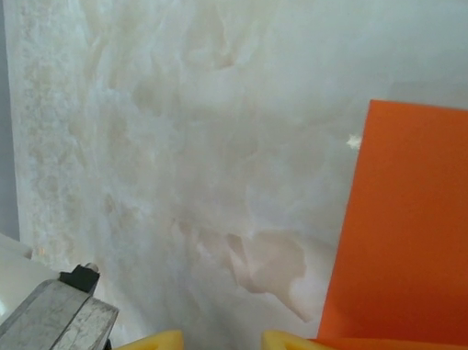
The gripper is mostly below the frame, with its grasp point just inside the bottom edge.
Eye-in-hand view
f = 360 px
TCP aim correction toward the paper at pixel (432, 235): Right 0.049 meters, then up 0.031 meters.
